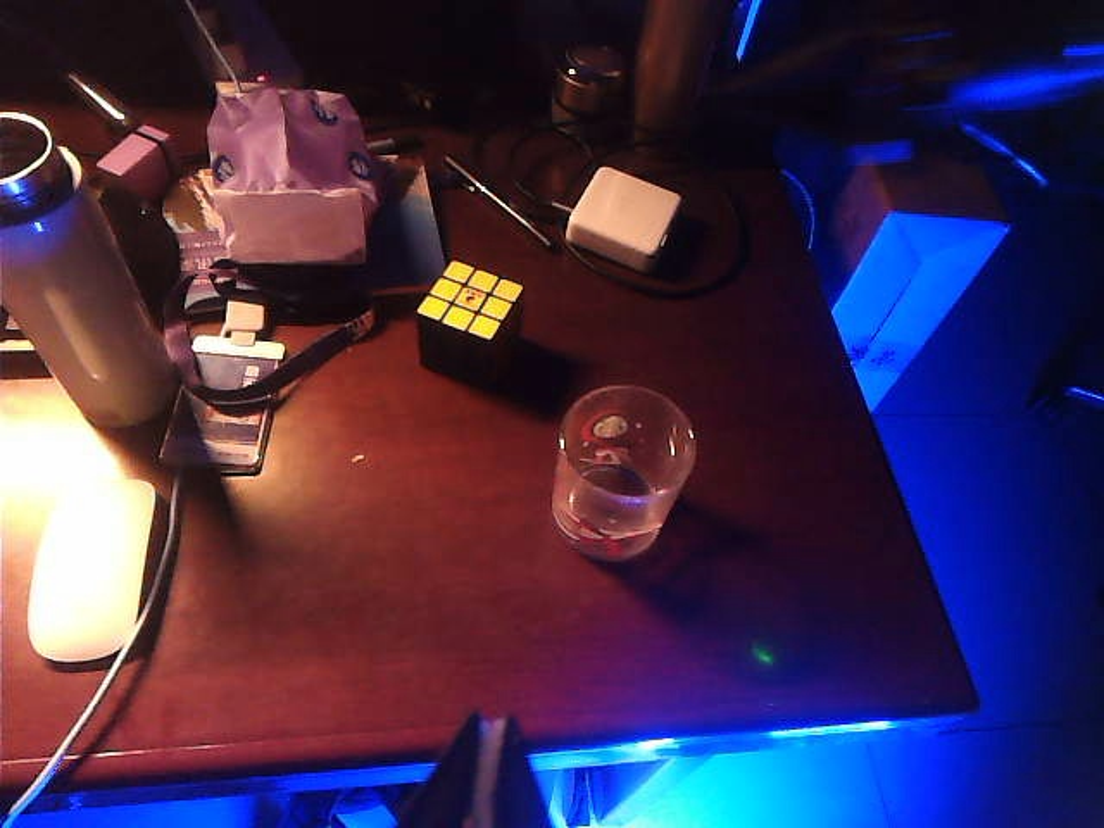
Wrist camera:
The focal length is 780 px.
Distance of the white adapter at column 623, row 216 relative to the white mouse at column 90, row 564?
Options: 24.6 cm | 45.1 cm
45.1 cm
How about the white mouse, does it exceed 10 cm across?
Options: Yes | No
No
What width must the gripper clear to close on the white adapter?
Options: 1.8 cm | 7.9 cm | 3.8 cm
7.9 cm
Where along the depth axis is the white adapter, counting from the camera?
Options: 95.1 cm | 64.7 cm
64.7 cm
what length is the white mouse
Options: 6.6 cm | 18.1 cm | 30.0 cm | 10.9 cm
10.9 cm
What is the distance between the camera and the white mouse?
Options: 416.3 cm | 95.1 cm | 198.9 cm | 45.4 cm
45.4 cm
